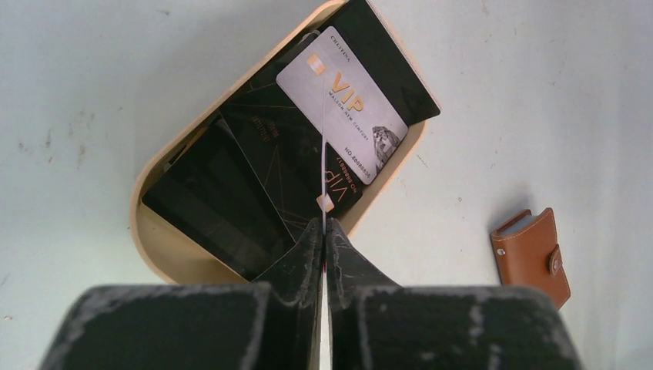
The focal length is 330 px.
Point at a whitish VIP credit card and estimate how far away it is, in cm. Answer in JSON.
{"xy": [329, 86], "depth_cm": 19.6}
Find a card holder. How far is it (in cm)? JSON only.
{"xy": [524, 239], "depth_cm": 31.2}
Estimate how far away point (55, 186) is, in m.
0.16
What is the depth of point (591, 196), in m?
0.43
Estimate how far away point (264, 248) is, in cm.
18.6
